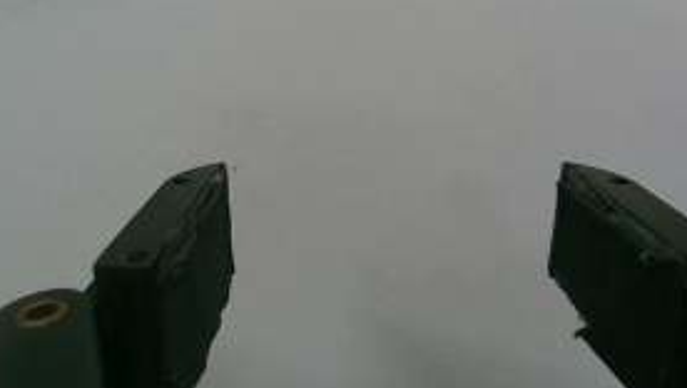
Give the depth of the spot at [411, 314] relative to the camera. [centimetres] 14.5 centimetres
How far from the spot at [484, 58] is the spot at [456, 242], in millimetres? 81 millimetres
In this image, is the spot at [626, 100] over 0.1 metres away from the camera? yep
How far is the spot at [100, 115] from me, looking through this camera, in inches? 7.1 inches
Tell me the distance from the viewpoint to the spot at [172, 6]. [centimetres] 21.3 centimetres
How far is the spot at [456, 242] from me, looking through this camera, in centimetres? 15.7 centimetres
